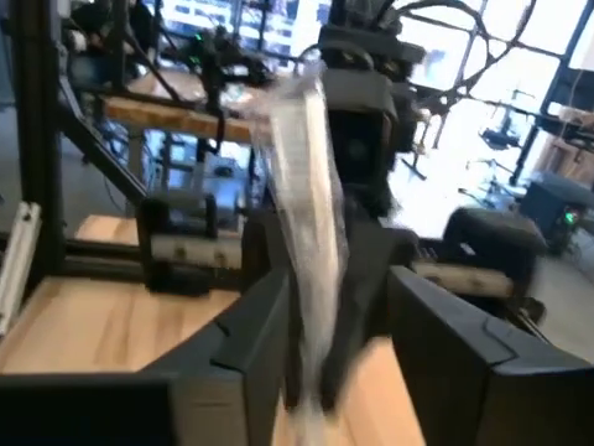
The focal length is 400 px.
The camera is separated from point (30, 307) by 48.0 cm.
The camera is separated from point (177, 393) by 3.4 cm.
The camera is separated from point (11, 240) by 47.2 cm.
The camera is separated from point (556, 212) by 305.0 cm.
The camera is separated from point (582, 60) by 366.6 cm.
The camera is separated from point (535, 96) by 390.6 cm.
